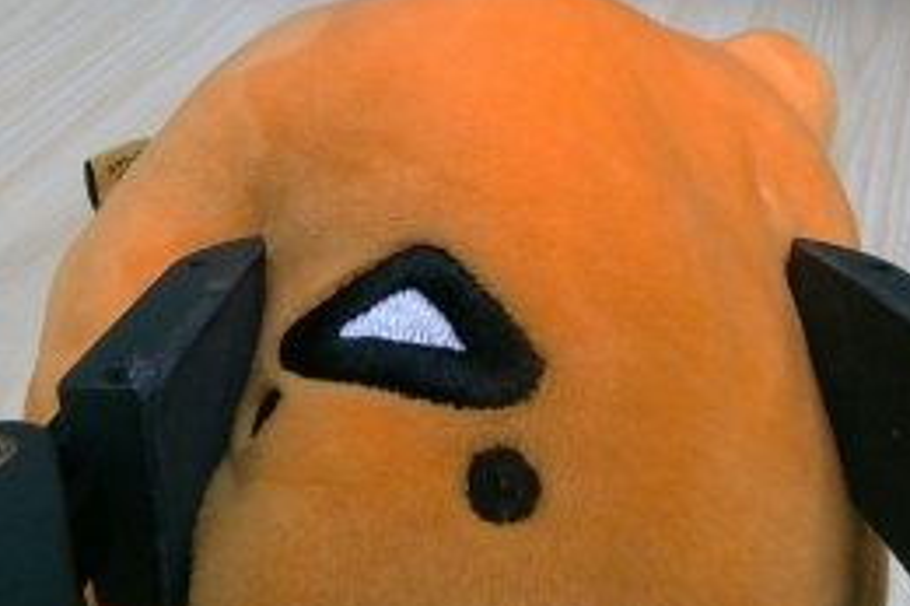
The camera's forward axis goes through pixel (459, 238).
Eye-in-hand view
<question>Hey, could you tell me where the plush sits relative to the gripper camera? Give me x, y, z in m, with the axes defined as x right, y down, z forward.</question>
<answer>(0.006, 0.021, 0.068)</answer>
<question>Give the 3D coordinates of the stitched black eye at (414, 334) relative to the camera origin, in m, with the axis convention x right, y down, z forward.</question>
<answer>(-0.004, 0.009, 0.074)</answer>
